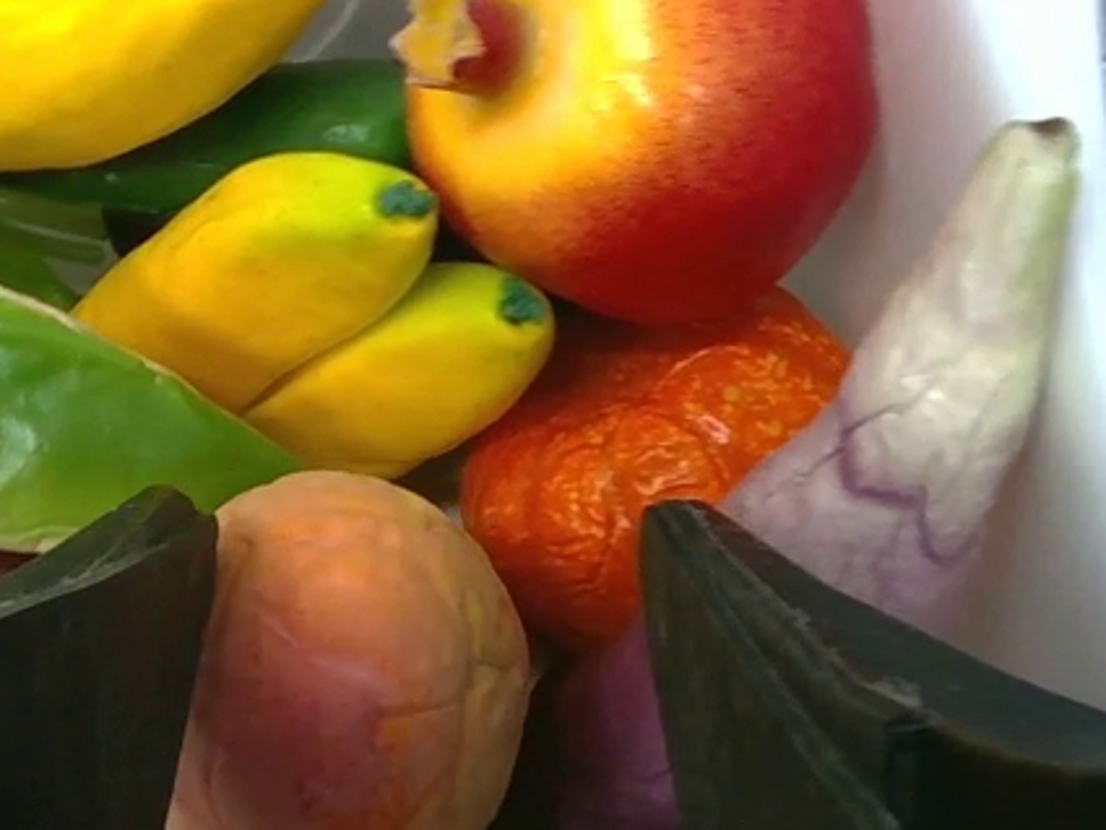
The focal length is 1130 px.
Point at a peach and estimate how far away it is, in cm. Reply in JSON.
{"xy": [363, 669], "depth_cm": 13.6}
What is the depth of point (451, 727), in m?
0.14
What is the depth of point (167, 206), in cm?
22.2
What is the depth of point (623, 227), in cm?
16.3
